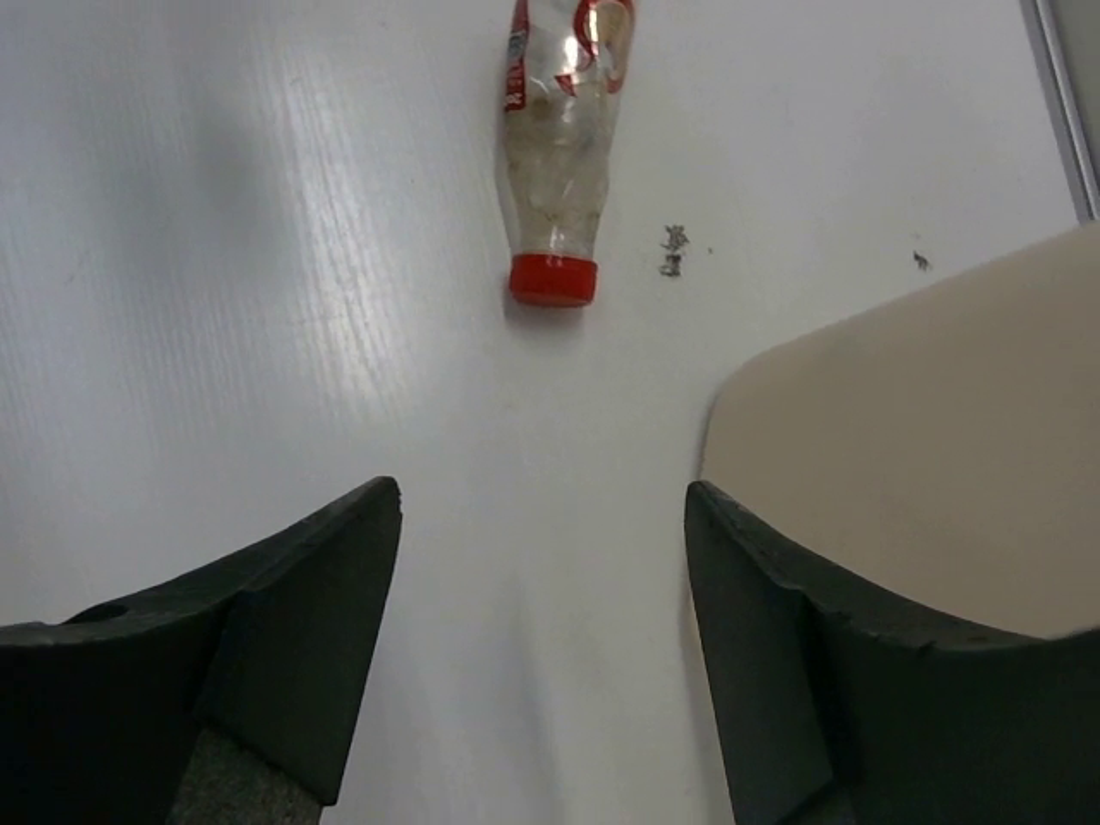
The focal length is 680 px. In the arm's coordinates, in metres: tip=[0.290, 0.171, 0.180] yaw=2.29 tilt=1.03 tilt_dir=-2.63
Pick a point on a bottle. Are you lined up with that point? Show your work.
Bottle: pixel (568, 43)
Spot straight below the gripper: (436, 492)
Offset right in the image ≈ 0.043 m
Offset up in the image ≈ 0.191 m
Image right, in the arm's axes = (cos(yaw), sin(yaw)) = (cos(2.29), sin(2.29)) = (-0.659, 0.752)
Image up, in the arm's axes = (-sin(yaw), cos(yaw)) = (-0.752, -0.659)
Move = offset right * image right + offset up * image up = 0.043 * (-0.659, 0.752) + 0.191 * (-0.752, -0.659) = (-0.172, -0.094) m
Goal = tip + move = (0.290, 0.171) + (-0.172, -0.094) = (0.118, 0.077) m
Length of the move = sqrt((-0.172)^2 + (-0.094)^2) = 0.196 m
Lined up (within 0.02 m)? 0.196 >= 0.02, so no
